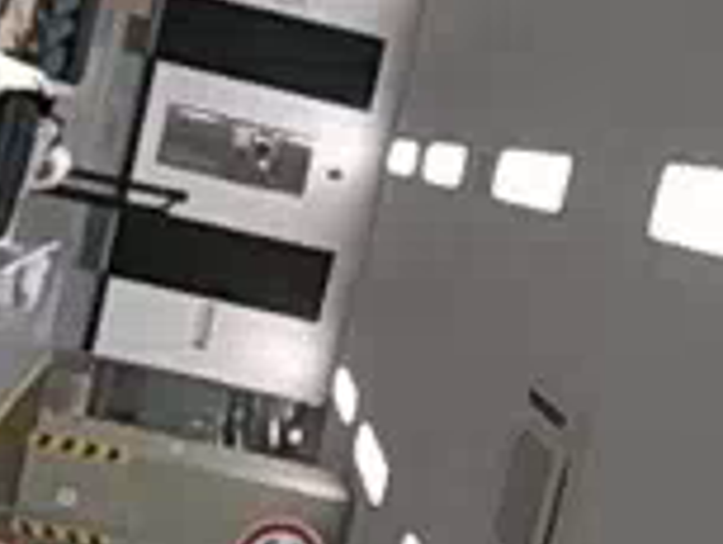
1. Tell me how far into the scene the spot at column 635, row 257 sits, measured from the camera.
I'd estimate 12.6 ft.
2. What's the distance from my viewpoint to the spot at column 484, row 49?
Approximately 22.2 ft.
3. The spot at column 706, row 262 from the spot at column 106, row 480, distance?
It comes to 17.2 ft.
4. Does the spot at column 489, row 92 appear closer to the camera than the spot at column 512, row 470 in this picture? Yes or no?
No.
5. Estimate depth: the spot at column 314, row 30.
It's 30.8 ft away.
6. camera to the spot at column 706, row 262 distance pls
The depth is 10.9 ft.
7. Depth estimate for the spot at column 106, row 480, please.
The spot at column 106, row 480 sits about 24.1 ft away.
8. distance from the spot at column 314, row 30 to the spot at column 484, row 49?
Approximately 9.9 ft.
